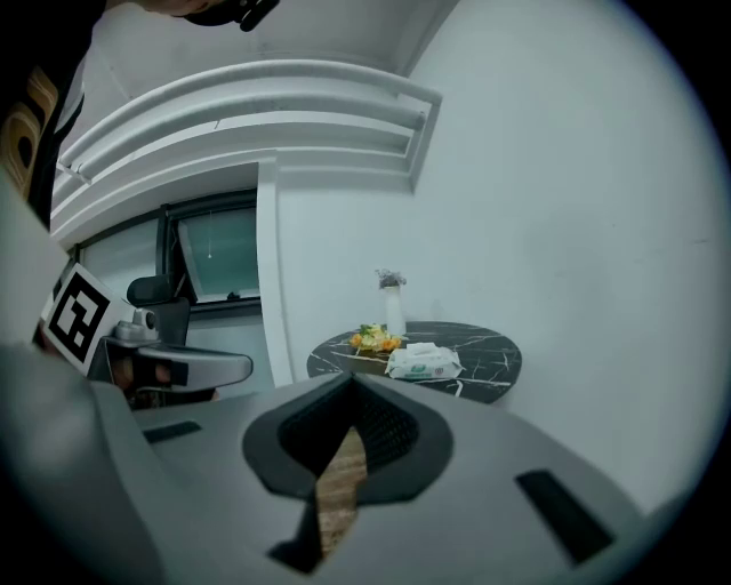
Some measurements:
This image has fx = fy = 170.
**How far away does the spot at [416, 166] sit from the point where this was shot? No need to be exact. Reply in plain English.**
Its depth is about 104 centimeters.

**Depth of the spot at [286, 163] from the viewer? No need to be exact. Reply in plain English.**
Roughly 91 centimeters.

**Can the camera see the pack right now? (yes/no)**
Yes.

